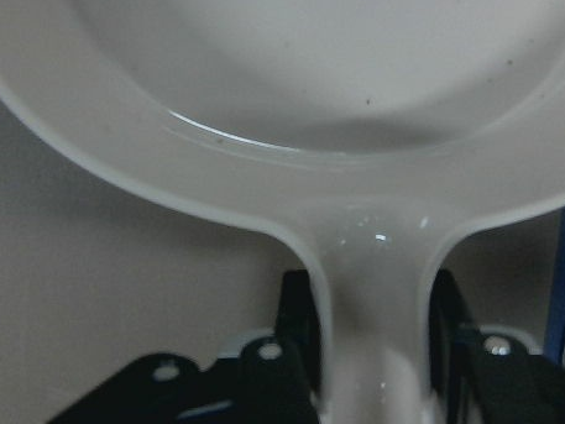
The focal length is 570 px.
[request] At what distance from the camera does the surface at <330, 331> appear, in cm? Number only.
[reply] 13.7
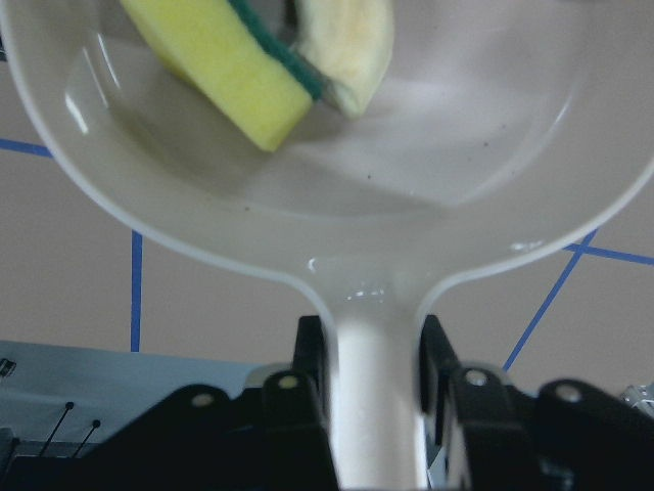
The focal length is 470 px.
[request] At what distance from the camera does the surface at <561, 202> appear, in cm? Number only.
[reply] 16.5
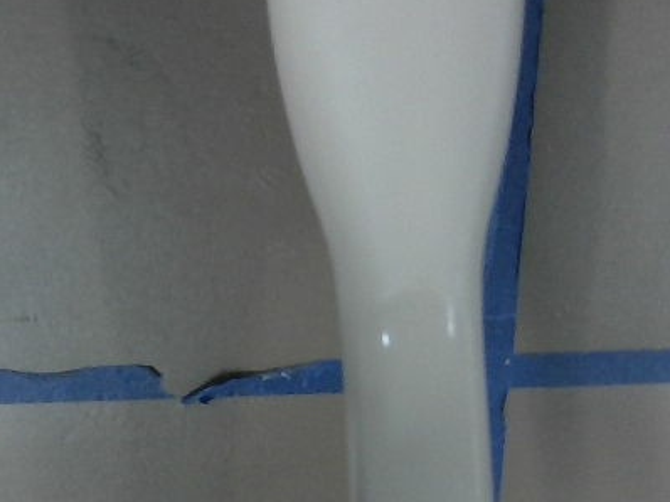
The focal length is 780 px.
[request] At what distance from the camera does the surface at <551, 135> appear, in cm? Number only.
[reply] 17.8
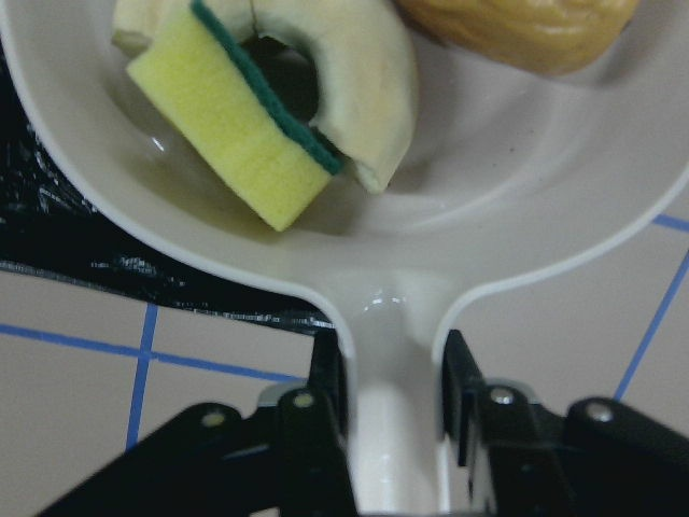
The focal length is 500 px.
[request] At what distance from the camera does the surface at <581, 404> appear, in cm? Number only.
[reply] 10.4
